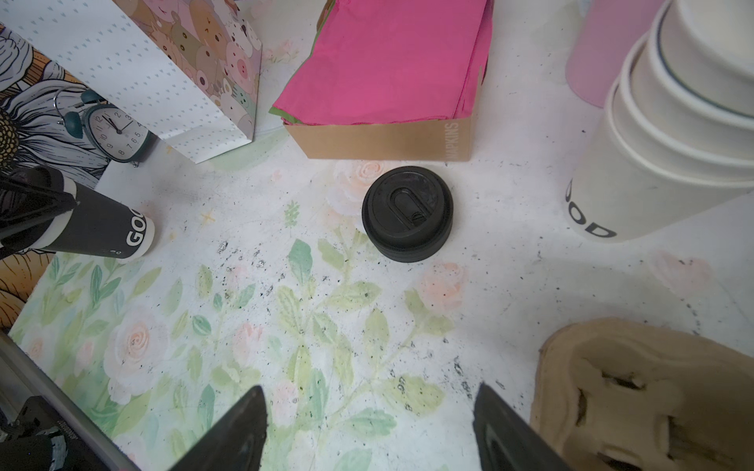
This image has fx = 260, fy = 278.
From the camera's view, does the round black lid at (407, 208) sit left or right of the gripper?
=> right
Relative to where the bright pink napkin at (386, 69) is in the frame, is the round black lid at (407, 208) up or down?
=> down
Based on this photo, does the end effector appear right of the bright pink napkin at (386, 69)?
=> no
